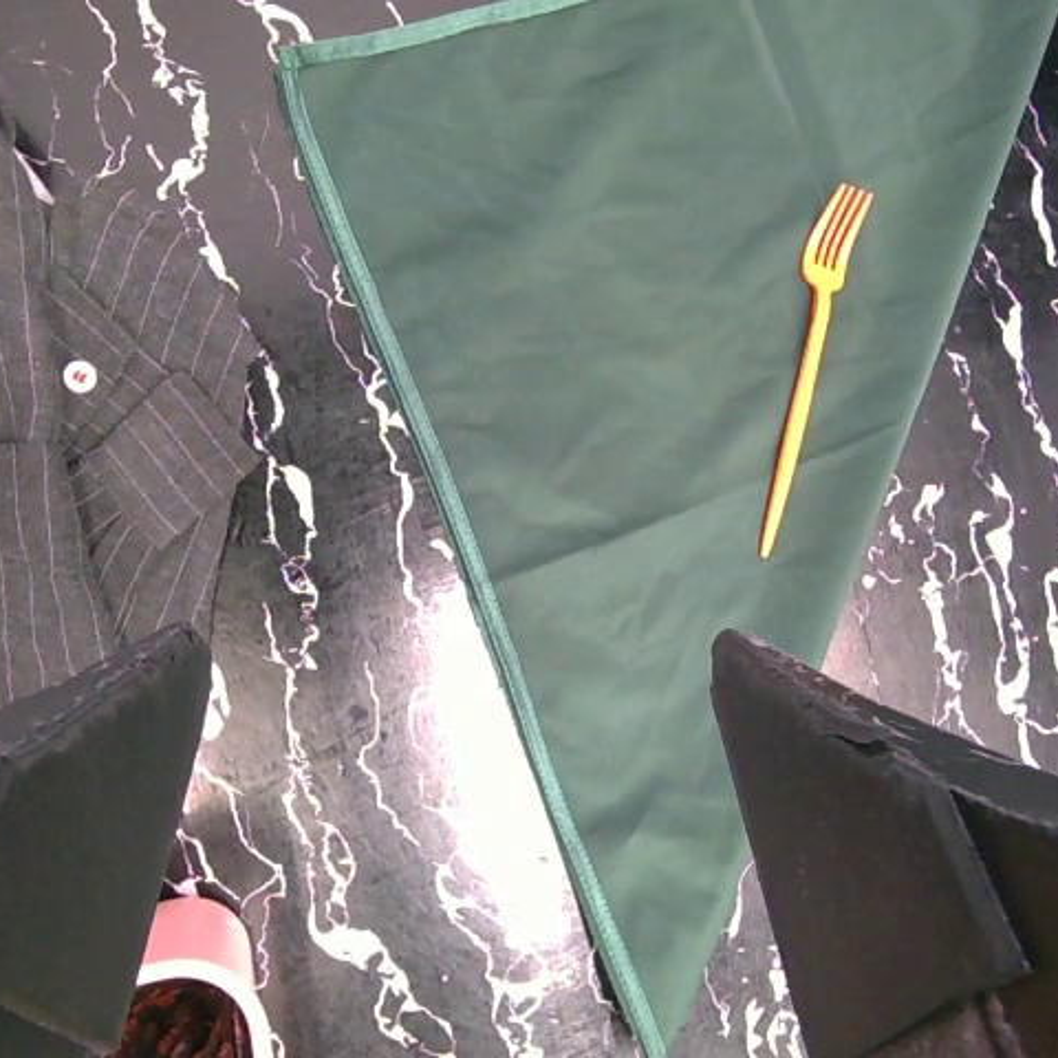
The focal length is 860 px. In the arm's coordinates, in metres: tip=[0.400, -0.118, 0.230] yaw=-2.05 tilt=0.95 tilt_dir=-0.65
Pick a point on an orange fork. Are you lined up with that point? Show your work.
Orange fork: pixel (838, 225)
Spot straight below the gripper: (352, 617)
Offset right in the image ~ 0.229 m
Offset up in the image ~ 0.190 m
Image right, in the arm's axes = (cos(yaw), sin(yaw)) = (cos(-2.05), sin(-2.05)) = (-0.461, -0.887)
Image up, in the arm's axes = (-sin(yaw), cos(yaw)) = (0.887, -0.461)
Move = offset right * image right + offset up * image up = 0.229 * (-0.461, -0.887) + 0.190 * (0.887, -0.461) = (0.063, -0.291) m
Target = tip + move = (0.400, -0.118) + (0.063, -0.291) = (0.463, -0.409) m
Distance to move = sqrt(0.063**2 + (-0.291)**2) = 0.298 m
Lined up (within 0.02 m)? 0.298 >= 0.02, so no
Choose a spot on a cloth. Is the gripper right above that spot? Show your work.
Cloth: pixel (569, 192)
Spot straight below the gripper: (352, 617)
Offset right in the image ~ 0.092 m
Offset up in the image ~ 0.191 m
Image right, in the arm's axes = (cos(yaw), sin(yaw)) = (cos(-2.05), sin(-2.05)) = (-0.461, -0.887)
Image up, in the arm's axes = (-sin(yaw), cos(yaw)) = (0.887, -0.461)
Move = offset right * image right + offset up * image up = 0.092 * (-0.461, -0.887) + 0.191 * (0.887, -0.461) = (0.127, -0.170) m
Target = tip + move = (0.400, -0.118) + (0.127, -0.170) = (0.527, -0.288) m
Distance to move = sqrt(0.127**2 + (-0.170)**2) = 0.212 m
Lined up (within 0.02 m)? 0.212 >= 0.02, so no
